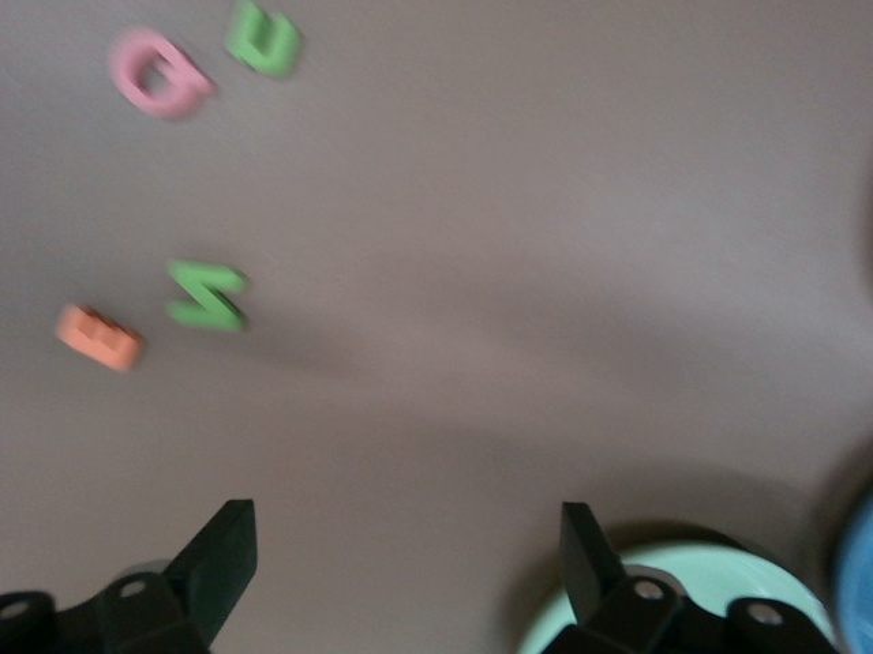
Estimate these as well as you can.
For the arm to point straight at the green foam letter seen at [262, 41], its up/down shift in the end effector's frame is 19 cm up.
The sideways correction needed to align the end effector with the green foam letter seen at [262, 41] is 7 cm left.
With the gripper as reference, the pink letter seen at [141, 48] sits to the left.
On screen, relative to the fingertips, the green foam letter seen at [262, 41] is higher.
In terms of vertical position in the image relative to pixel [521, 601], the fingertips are further up.
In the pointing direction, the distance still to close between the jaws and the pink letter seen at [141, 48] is 8 cm.
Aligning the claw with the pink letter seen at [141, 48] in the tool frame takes 12 cm left and 18 cm up.
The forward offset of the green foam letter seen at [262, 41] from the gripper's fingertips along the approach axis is 9 cm.
